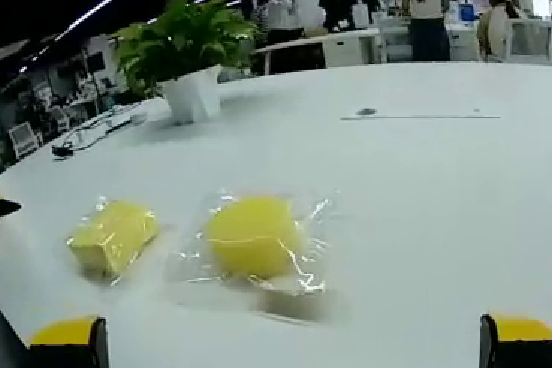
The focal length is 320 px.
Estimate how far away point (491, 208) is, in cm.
26.5
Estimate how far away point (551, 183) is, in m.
0.271
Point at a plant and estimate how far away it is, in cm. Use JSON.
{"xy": [180, 54], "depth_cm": 68.1}
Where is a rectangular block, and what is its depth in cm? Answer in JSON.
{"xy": [114, 237], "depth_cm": 28.8}
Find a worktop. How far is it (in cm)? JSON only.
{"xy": [531, 219], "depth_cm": 23.5}
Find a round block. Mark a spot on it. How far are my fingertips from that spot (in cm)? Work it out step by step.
Where the fingertips would meet: at (320, 312), depth ≈ 12.8 cm
Round block: at (250, 237), depth ≈ 24.3 cm
Forward = object depth - fingertip depth = 24.3 - 12.8 = 11.5 cm
Right of the fingertips ≈ -4.5 cm
Down from the fingertips ≈ -1.4 cm
Distance = √(forward² + right² + down²) = √(11.5² + (-4.5)² + (-1.4)²) = 12.4 cm
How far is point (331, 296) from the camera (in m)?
0.222
